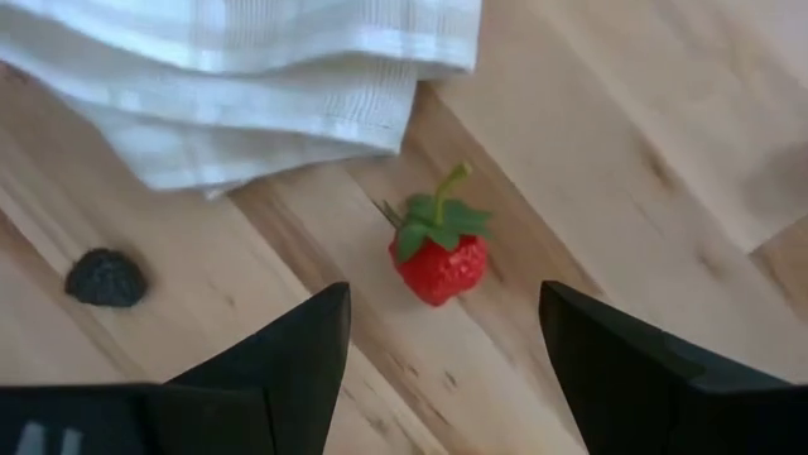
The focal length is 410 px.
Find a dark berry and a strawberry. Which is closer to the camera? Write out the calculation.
Dark berry: pixel (106, 278), depth ≈ 16.0 cm
Strawberry: pixel (438, 258), depth ≈ 12.5 cm
Depths: 12.5 < 16.0
Closer: strawberry
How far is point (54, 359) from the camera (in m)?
0.189
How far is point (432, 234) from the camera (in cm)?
12.5
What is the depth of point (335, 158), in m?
0.152
